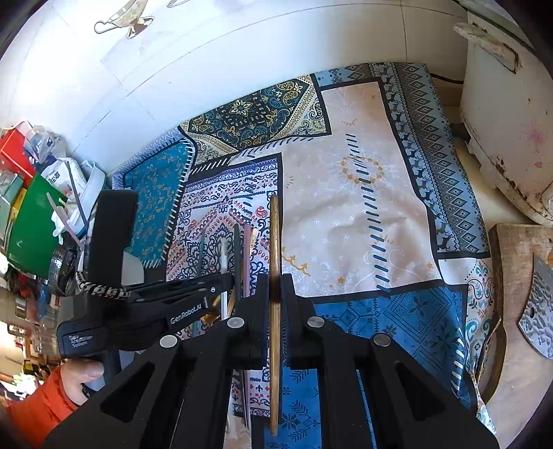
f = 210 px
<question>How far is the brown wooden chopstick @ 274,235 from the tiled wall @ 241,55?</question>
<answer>26.7 cm</answer>
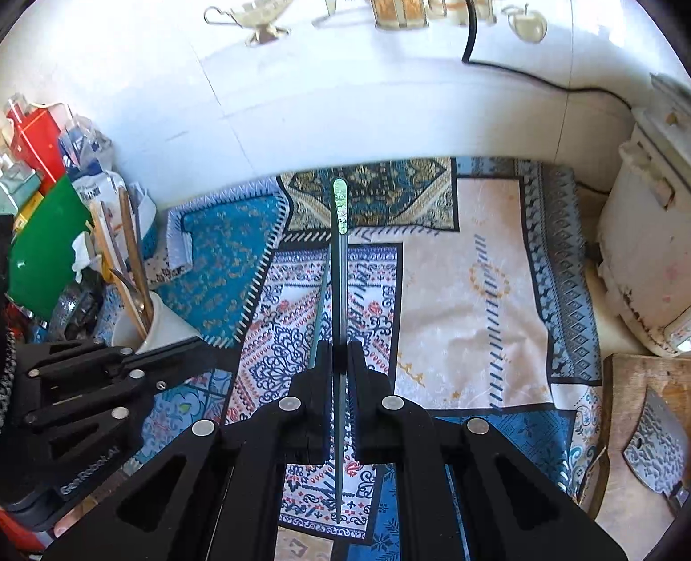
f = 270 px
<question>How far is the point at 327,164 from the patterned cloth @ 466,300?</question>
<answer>25.5 cm</answer>
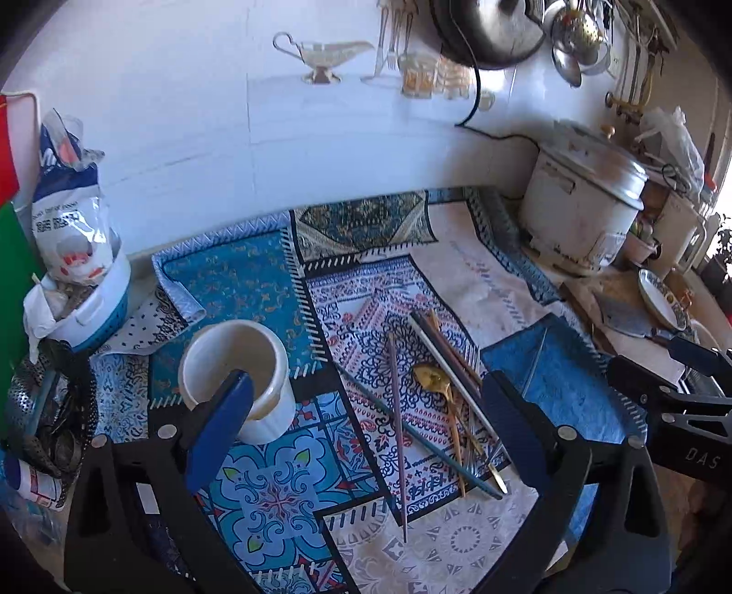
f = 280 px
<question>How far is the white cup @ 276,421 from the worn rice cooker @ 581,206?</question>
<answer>54.4 cm</answer>
